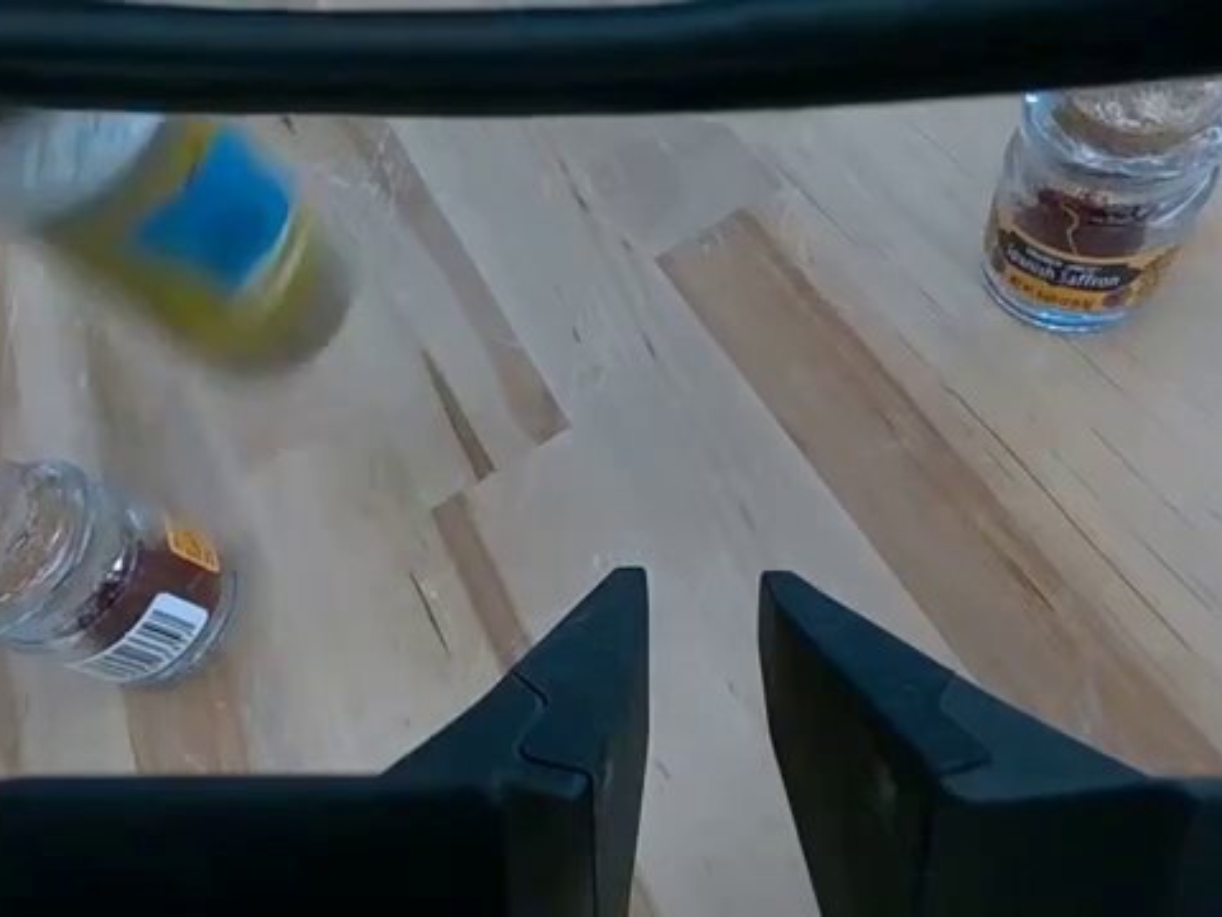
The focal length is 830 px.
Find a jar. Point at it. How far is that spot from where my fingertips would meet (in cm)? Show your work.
Where the fingertips would meet: pixel (708, 604), depth ≈ 10.9 cm
Jar: pixel (1113, 154), depth ≈ 15.7 cm
Forward = object depth - fingertip depth = 15.7 - 10.9 = 4.8 cm
Right of the fingertips ≈ 8.2 cm
Down from the fingertips ≈ -7.8 cm
Total distance = √(forward² + right² + down²) = √(4.8² + 8.2² + (-7.8)²) = 12.3 cm
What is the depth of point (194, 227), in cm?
14.6
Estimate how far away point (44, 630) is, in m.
0.171
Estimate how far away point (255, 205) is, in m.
0.155
